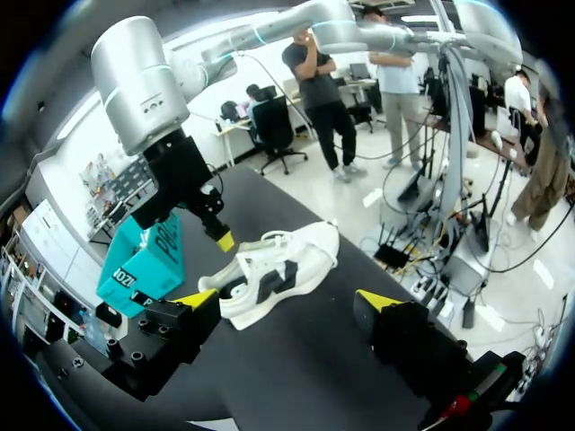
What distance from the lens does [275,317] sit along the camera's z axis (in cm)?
32.4

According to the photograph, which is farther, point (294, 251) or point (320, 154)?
point (320, 154)

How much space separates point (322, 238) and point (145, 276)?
45.9cm

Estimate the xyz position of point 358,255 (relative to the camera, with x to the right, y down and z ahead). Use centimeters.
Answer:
(14.4, 7.2, 36.6)

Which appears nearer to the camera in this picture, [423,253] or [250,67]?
[423,253]

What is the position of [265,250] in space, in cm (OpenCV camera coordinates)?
(-3.6, 4.7, 29.9)

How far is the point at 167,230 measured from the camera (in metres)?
0.546

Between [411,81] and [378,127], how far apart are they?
69.23 inches

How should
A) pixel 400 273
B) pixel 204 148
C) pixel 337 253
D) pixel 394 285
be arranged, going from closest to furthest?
pixel 394 285, pixel 337 253, pixel 400 273, pixel 204 148

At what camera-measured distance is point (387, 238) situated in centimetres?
105.7

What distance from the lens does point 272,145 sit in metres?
2.161

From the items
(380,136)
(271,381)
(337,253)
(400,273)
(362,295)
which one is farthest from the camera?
(380,136)

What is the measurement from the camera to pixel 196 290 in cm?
42.8

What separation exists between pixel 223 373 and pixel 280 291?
0.205m

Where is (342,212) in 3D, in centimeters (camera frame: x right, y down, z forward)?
(45.5, -6.6, 152.9)

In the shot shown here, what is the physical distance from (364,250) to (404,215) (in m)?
0.337

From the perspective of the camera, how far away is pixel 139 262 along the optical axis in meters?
0.363

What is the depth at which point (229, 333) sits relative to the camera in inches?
12.53

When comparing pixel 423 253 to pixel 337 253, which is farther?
pixel 423 253

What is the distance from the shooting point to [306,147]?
2.790 meters

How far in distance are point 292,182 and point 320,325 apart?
1.948m

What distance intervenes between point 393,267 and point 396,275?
55 millimetres

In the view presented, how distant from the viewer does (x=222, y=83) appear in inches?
93.56
